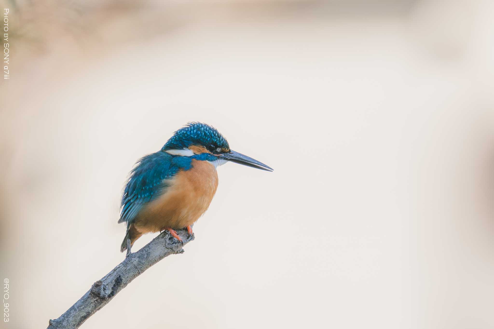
**Question:** Please work out how wide the kingfisher is.
A) 1.4 inches B) 1.9 inches
**Answer:** B

**Question:** Give the depth of the kingfisher relative to the camera.
A) 14.9 inches B) 6.9 inches C) 4.7 inches D) 10.1 inches
**Answer:** A

